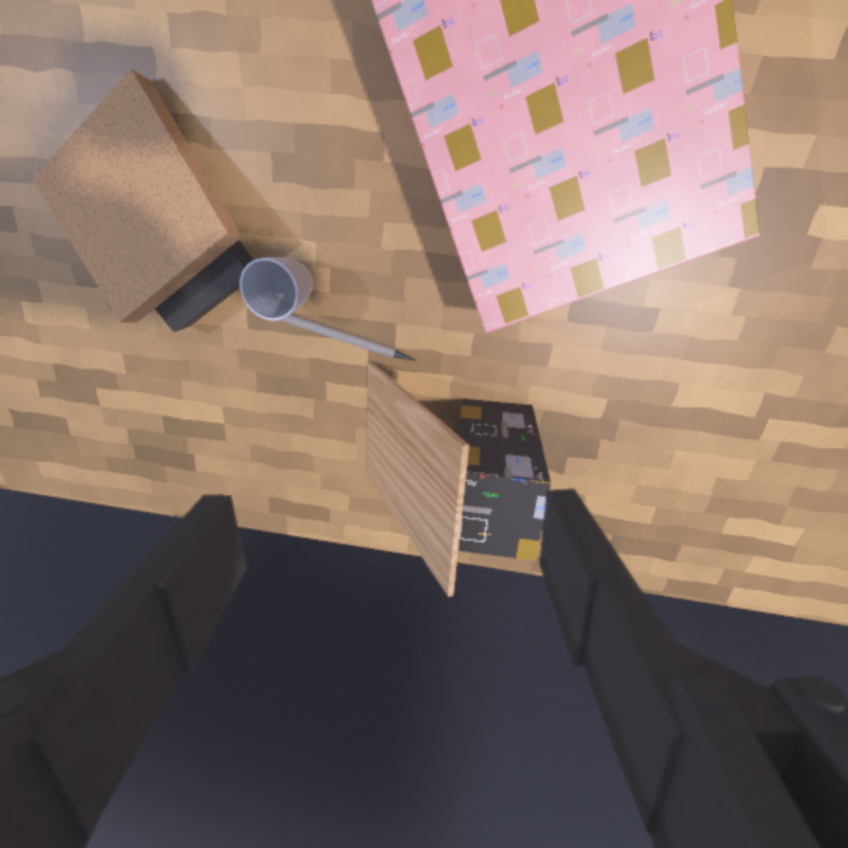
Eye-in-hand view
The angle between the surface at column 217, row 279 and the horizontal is 0 degrees.
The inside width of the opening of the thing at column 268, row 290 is 1.8in.
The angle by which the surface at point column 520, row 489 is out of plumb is 90 degrees.
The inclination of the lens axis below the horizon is 65 degrees.
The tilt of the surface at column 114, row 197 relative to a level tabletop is 13 degrees.
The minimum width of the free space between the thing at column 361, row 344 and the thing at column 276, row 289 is 0.4in.
